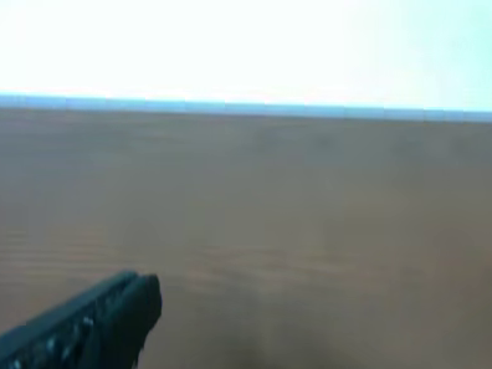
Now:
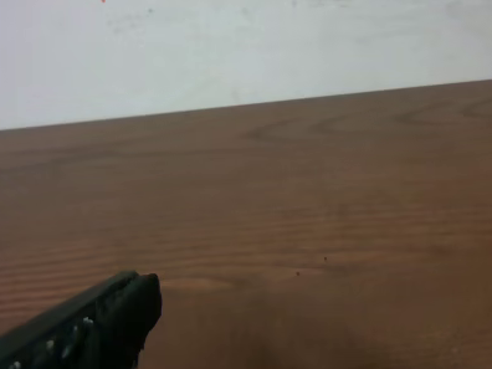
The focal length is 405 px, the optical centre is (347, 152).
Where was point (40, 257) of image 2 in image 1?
[55, 232]
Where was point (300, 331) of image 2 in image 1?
[285, 332]
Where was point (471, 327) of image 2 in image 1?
[431, 348]
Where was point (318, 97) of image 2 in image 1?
[322, 107]
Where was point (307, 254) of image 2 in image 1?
[297, 262]
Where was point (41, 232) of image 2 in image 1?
[56, 208]
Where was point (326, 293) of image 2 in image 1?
[311, 301]
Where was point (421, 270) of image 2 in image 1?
[396, 291]
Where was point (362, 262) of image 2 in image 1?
[345, 277]
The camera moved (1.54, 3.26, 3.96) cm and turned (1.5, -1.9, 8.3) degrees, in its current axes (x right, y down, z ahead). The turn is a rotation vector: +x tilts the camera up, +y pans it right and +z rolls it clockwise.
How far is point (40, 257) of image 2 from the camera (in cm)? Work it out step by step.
Match in image 1: (55, 232)
Lens distortion: small
Corrected for the turn = (55, 232) rotated by (-1.5, 1.9, -8.3) degrees = (88, 281)
Shift in x = 88 − 40 = 48 px
Pixels from centre = 88 − 347 = -259 px
Depth = (focal length × move right − pixels from centre × move ahead) ÷ shift = (405 × 1.54 − (-259) × 3.96) ÷ 48 = (623.7 − (-1025.64)) ÷ 48 = 1649.34 ÷ 48 = 34.4 cm
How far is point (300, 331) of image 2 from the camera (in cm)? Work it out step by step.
Match in image 1: (285, 332)
Lens distortion: small
Corrected for the turn = (285, 332) rotated by (-1.5, 1.9, -8.3) degrees = (326, 350)
Shift in x = 326 − 300 = 26 px
Pixels from centre = 326 − 347 = -21 px
Depth = (focal length × move right − pixels from centre × move ahead) ÷ shift = (405 × 1.54 − (-21) × 3.96) ÷ 26 = (623.7 − (-83.16)) ÷ 26 = 706.86 ÷ 26 = 27.2 cm
